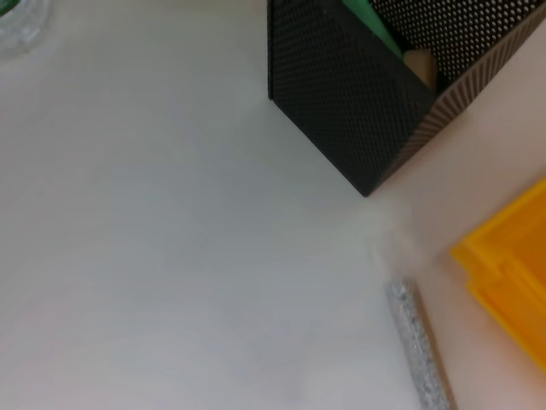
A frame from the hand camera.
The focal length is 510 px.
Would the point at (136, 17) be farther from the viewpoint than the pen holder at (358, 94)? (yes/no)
Yes
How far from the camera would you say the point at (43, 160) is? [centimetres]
24.9
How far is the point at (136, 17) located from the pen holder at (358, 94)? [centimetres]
14.9
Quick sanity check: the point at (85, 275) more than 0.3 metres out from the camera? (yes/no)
No
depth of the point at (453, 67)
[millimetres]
246
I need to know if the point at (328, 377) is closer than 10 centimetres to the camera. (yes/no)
No
